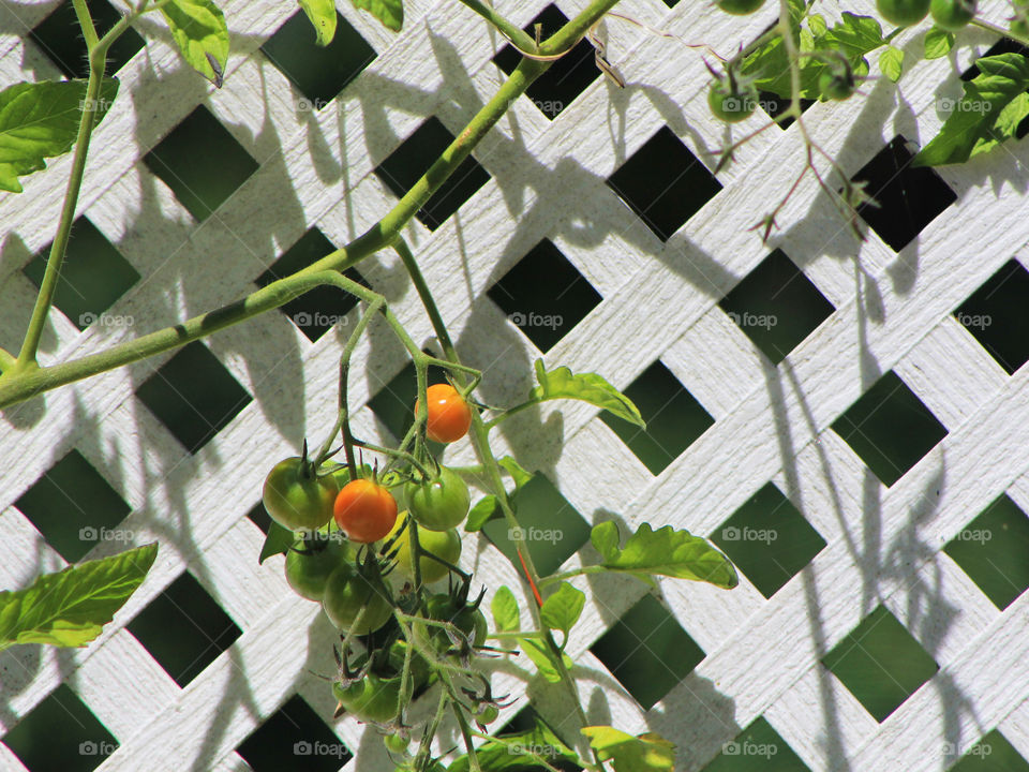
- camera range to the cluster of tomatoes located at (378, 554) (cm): 44.1
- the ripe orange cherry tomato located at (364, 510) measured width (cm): 2.1
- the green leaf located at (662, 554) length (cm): 5.4
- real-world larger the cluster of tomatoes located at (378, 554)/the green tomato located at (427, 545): cluster of tomatoes
